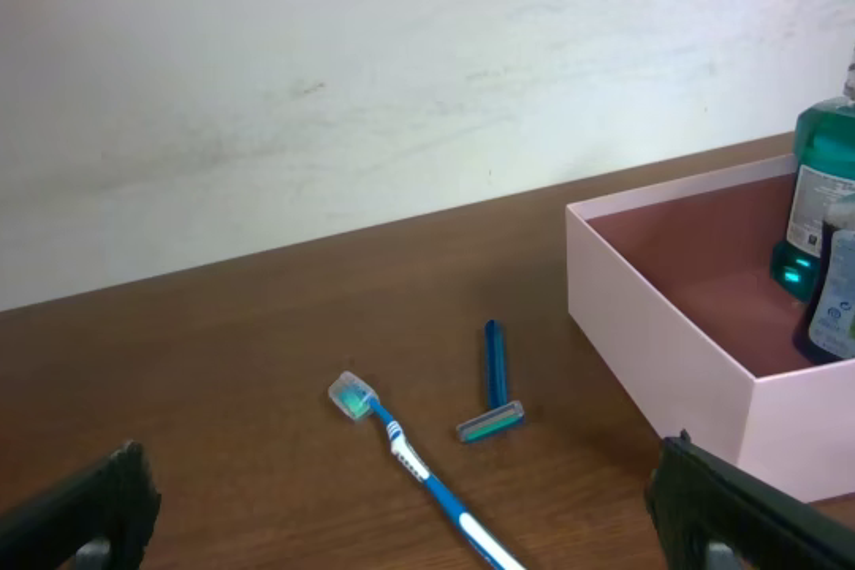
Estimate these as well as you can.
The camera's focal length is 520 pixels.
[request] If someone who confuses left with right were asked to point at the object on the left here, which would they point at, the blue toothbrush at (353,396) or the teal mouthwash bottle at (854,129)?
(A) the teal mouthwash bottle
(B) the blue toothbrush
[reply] A
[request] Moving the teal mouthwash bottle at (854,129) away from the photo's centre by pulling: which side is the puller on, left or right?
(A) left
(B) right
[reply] B
